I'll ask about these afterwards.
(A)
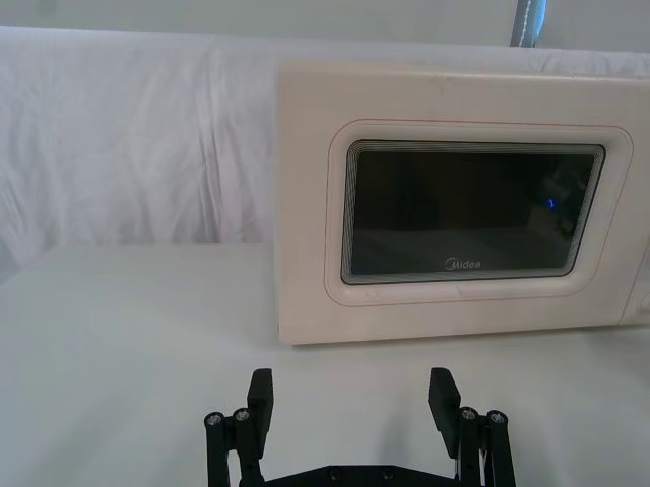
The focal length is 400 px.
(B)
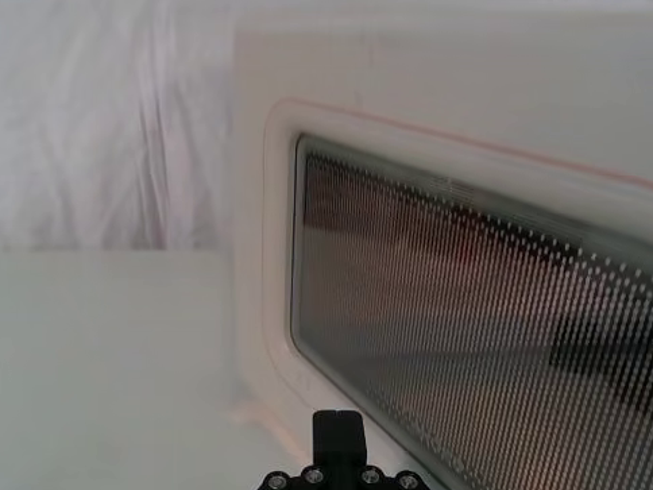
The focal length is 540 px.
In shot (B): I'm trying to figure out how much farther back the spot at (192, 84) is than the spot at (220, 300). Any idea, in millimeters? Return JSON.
{"answer_mm": 111}
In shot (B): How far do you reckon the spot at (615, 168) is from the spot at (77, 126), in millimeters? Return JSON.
{"answer_mm": 638}
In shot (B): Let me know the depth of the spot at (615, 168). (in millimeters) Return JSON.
{"answer_mm": 140}
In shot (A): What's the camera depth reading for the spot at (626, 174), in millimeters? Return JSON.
{"answer_mm": 347}
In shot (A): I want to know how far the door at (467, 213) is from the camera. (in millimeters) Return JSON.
{"answer_mm": 350}
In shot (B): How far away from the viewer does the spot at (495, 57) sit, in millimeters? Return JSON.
{"answer_mm": 162}
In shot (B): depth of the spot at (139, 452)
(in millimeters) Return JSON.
{"answer_mm": 335}
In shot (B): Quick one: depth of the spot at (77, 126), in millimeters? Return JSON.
{"answer_mm": 638}
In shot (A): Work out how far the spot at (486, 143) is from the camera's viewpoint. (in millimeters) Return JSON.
{"answer_mm": 323}
